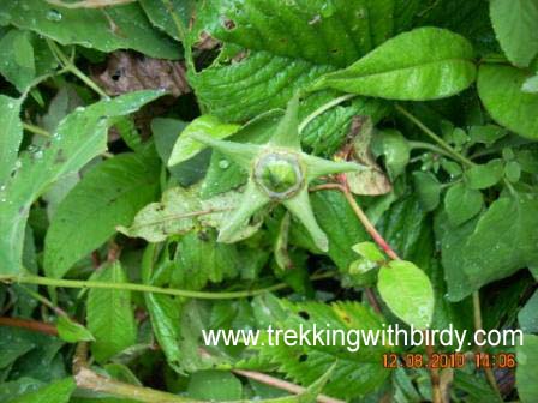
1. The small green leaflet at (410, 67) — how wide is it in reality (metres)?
~0.021 m.
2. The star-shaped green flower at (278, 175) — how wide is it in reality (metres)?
~0.052 m.
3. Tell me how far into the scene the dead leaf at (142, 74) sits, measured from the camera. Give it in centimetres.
~39.2 cm.
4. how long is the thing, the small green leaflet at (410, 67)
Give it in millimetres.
~52 mm.
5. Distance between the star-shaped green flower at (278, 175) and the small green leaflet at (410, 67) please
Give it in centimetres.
~6.0 cm.
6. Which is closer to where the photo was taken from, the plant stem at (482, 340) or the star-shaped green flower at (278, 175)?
The star-shaped green flower.
